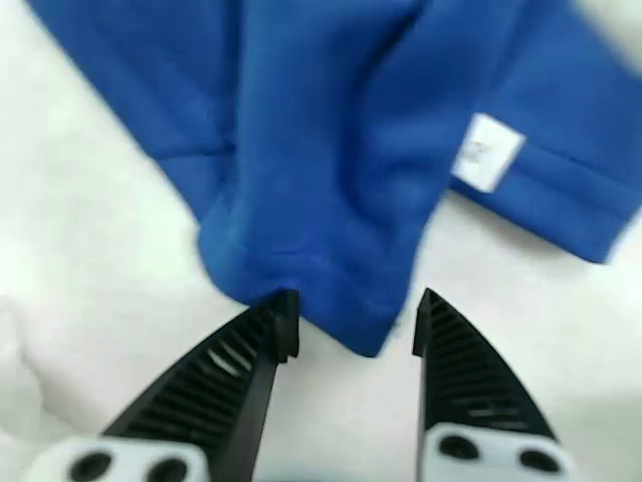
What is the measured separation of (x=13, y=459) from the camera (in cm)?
12.9

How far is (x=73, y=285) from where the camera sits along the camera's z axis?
153 mm

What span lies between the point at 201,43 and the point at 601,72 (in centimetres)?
9.7

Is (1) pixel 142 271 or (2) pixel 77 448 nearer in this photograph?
(2) pixel 77 448

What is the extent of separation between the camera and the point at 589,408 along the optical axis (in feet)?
0.464

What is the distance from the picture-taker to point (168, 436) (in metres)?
0.081

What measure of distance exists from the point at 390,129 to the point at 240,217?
1.86 inches

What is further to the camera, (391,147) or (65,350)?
(65,350)

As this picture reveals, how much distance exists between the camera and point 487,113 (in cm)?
11.2

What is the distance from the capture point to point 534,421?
8.1cm

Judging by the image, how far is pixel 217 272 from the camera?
5.34 inches

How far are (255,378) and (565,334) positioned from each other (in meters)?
0.093

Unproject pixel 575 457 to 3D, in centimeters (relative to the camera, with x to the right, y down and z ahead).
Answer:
(8.4, 7.1, 14.9)

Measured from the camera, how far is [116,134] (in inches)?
5.15

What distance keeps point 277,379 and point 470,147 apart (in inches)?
3.82

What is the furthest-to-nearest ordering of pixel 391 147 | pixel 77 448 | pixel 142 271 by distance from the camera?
pixel 142 271 > pixel 391 147 > pixel 77 448

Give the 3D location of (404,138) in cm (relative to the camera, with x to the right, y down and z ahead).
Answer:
(2.1, -2.5, 11.2)

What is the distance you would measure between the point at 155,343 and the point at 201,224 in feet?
0.169

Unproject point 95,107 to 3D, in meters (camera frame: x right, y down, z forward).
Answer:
(-0.063, -0.038, 0.129)

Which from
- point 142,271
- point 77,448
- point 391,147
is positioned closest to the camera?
point 77,448

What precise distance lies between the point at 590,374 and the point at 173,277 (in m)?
0.132

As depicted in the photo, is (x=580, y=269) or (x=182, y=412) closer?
(x=182, y=412)

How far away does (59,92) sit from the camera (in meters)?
0.128
